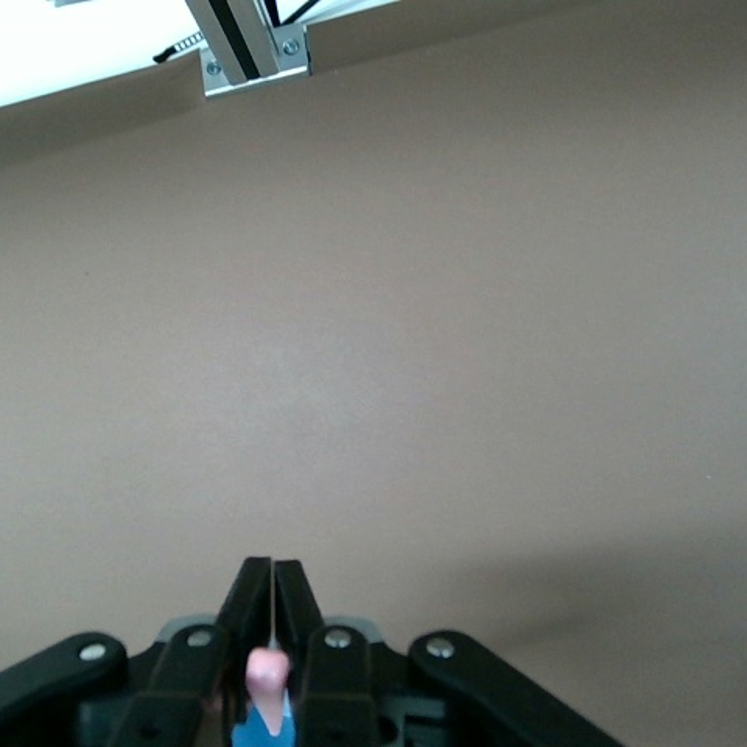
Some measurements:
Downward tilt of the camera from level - 80 degrees
